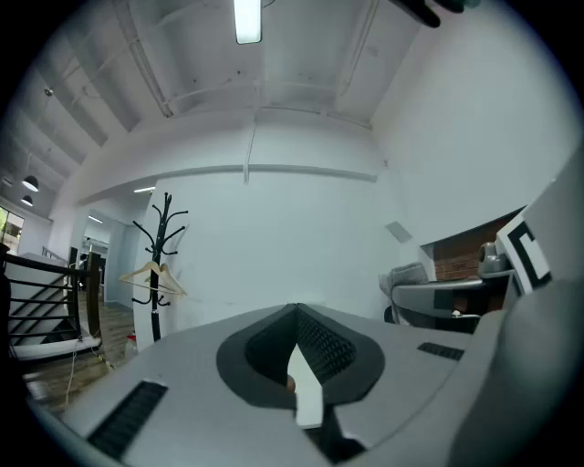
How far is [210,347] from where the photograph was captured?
0.048 m

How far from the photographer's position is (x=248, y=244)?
97.4cm

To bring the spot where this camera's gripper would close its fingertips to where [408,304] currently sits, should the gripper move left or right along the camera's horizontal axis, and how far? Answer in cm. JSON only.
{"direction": "right", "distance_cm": 11.3}

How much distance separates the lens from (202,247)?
93.8 centimetres

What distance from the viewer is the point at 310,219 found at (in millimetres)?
1067

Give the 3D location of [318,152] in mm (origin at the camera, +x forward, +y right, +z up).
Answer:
(1206, 229, 789)

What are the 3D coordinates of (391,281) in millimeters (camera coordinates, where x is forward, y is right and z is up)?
(150, 125, -60)

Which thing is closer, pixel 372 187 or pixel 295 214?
pixel 295 214

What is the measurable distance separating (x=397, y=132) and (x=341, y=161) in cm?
72.8

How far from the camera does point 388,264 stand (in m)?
1.016

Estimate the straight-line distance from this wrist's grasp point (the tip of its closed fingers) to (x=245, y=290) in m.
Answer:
0.909

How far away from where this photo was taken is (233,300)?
855mm

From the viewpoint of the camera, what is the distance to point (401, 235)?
1037mm

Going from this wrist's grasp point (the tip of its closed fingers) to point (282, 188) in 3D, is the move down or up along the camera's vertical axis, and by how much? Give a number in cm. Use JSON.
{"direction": "up", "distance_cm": 44.4}

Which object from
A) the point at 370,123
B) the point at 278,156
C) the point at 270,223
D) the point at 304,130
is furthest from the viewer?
the point at 370,123

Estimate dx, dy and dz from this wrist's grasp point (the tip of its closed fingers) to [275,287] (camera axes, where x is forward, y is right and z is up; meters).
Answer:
(0.794, -0.138, -0.312)

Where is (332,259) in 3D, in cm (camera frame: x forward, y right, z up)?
(99.2, 28.4, -18.5)

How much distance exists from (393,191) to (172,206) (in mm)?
2082

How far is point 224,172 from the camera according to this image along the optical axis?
1.138m

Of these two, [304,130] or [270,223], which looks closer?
[270,223]

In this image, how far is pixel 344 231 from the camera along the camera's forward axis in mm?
1063

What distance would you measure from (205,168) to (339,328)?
149.0 centimetres

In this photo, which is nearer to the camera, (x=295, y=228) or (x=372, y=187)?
(x=295, y=228)

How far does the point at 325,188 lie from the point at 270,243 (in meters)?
0.669

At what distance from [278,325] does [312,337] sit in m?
0.025

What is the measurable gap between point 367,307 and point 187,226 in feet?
5.130

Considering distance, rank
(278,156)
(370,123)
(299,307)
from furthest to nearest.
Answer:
1. (370,123)
2. (278,156)
3. (299,307)
